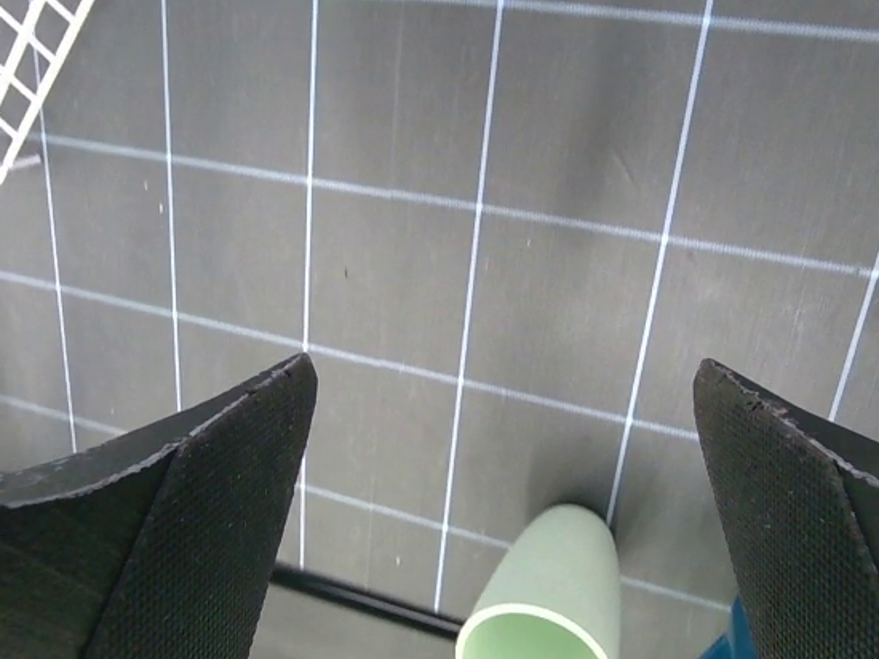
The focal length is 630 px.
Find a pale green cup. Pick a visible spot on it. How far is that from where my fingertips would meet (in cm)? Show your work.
Where the fingertips would meet: pixel (501, 368), depth ~ 14.9 cm
Pale green cup: pixel (548, 576), depth ~ 31.0 cm
Forward = object depth - fingertip depth = 31.0 - 14.9 = 16.1 cm
Right of the fingertips ~ 2.0 cm
Down from the fingertips ~ 12.3 cm
Total distance = sqrt(forward**2 + right**2 + down**2) = sqrt(16.1**2 + 2.0**2 + 12.3**2) = 20.4 cm
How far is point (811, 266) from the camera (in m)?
0.316
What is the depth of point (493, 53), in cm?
33.1
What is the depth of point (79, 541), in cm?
6.8
